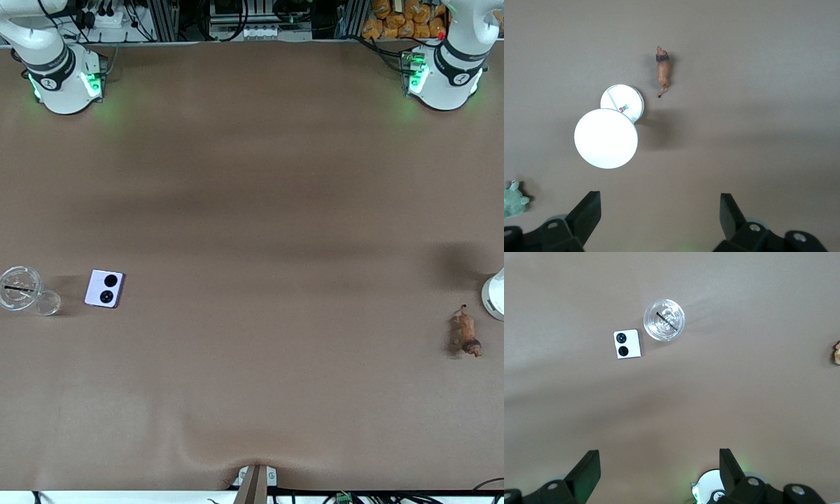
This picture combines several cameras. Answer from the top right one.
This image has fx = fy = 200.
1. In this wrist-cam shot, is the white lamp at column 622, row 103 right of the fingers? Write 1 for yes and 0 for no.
0
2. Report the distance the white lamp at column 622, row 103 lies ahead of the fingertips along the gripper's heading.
Estimated 16.3 inches.
